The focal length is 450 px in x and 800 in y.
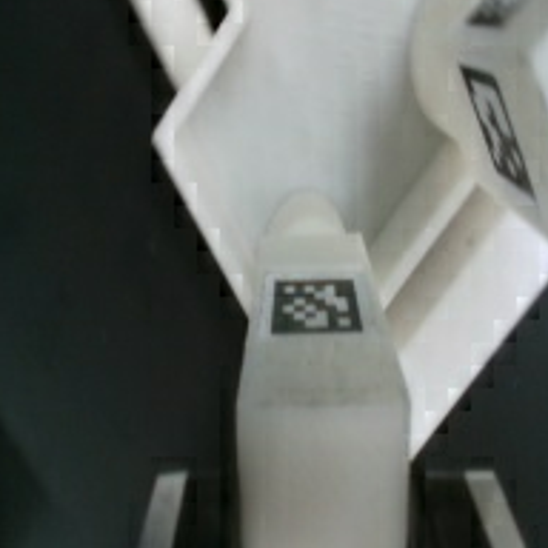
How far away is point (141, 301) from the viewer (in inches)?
6.88

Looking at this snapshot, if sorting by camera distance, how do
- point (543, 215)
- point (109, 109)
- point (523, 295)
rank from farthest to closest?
point (109, 109), point (523, 295), point (543, 215)

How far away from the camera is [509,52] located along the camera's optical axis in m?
0.085

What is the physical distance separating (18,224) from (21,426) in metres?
0.047

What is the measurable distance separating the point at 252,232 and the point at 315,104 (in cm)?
3.5

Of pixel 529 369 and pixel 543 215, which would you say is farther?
pixel 529 369

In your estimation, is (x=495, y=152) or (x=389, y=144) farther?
(x=389, y=144)

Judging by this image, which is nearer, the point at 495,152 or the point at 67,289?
the point at 495,152

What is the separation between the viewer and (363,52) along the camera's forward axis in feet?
0.514

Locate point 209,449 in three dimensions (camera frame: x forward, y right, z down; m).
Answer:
(0.186, -0.026, 0.041)

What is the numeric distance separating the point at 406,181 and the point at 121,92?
104mm

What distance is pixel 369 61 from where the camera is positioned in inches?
6.19

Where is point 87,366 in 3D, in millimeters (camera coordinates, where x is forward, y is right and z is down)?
(180, -73, 20)

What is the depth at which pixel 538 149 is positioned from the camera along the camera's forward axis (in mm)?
87

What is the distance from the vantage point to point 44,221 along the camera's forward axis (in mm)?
169

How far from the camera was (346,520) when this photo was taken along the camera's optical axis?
0.242ft

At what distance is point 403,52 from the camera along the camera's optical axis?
157mm

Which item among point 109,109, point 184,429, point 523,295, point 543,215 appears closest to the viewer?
point 543,215

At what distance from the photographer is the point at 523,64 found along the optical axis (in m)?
0.080

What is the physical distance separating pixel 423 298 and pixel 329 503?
0.273ft

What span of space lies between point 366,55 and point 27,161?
0.123m

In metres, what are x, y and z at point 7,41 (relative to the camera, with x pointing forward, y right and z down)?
(0.158, -0.091, -0.045)

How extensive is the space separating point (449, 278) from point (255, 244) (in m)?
0.069
